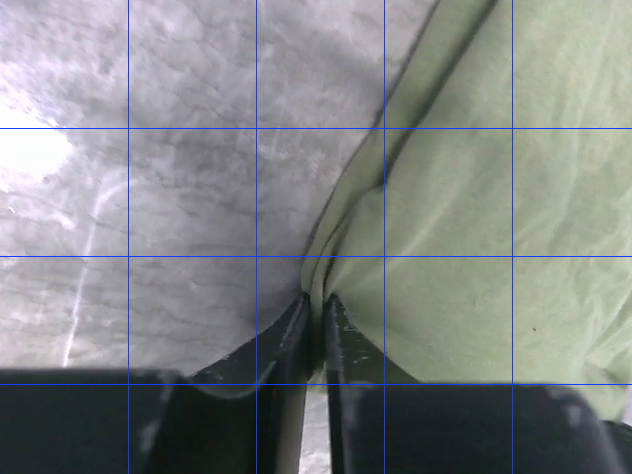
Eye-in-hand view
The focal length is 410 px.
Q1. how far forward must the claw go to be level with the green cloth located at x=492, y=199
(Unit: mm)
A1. 32

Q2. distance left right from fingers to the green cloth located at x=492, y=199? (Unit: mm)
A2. 65 to the right

